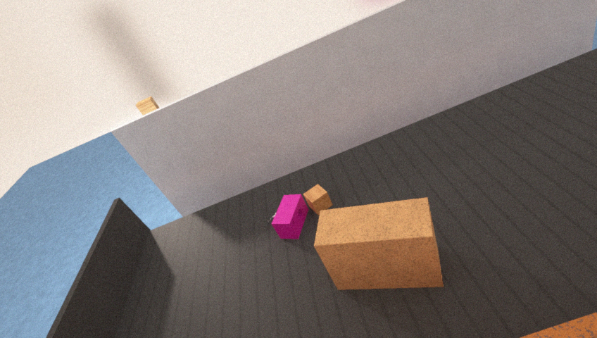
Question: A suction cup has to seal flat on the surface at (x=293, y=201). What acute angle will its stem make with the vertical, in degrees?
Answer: 0

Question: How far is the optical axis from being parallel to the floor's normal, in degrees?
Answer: 56

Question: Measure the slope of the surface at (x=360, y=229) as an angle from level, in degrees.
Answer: 0

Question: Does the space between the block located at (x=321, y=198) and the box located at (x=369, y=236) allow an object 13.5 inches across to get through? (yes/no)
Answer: No

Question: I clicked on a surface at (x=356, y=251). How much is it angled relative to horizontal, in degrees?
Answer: 90

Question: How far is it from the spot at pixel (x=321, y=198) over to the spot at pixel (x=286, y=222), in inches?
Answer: 4.8

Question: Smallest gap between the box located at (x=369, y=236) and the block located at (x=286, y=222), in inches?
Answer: 5.5

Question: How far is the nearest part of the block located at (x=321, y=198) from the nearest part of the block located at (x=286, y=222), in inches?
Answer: 0.3

